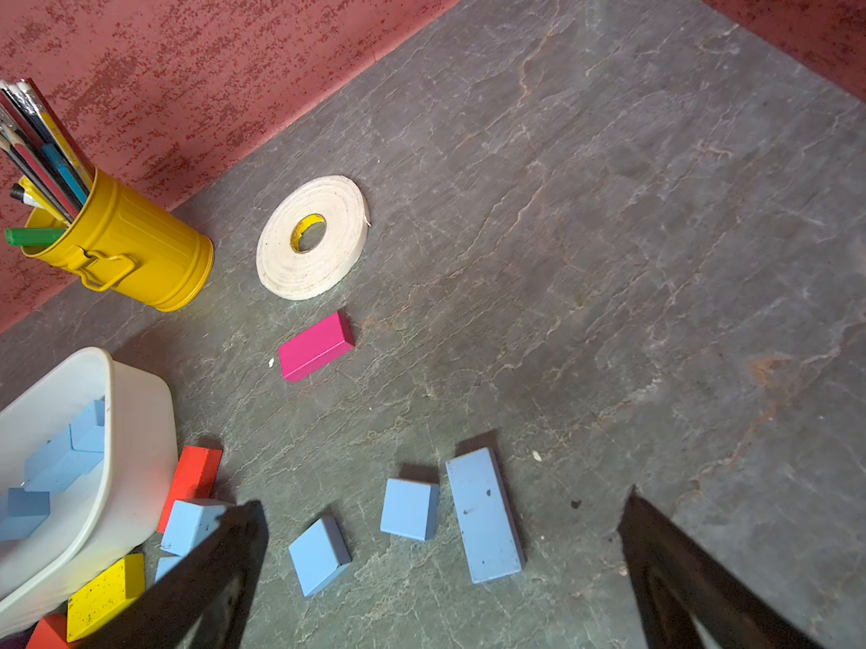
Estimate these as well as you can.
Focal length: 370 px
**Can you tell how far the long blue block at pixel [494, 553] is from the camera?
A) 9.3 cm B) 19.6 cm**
B

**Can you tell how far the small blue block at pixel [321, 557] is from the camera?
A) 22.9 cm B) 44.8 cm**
A

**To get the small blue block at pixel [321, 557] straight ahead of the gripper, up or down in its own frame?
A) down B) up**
A

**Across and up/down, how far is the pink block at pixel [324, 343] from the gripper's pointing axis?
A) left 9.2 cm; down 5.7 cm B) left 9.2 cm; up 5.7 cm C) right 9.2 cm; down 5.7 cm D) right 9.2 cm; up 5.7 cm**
A

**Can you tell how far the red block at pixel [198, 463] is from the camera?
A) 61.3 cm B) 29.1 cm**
B

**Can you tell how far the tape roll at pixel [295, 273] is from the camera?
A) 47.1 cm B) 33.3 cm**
B

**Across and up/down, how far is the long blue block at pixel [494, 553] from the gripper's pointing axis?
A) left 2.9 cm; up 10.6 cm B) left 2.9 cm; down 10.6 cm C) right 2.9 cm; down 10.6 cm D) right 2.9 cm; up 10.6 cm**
C

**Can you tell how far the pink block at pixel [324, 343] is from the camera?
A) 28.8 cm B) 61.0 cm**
A

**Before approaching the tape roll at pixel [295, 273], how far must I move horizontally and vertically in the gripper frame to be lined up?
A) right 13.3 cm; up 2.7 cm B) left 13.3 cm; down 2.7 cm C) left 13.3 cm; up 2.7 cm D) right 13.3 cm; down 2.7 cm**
B

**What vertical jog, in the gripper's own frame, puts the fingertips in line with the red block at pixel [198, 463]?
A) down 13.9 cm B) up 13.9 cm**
A

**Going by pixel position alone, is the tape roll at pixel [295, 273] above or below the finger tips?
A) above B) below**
A

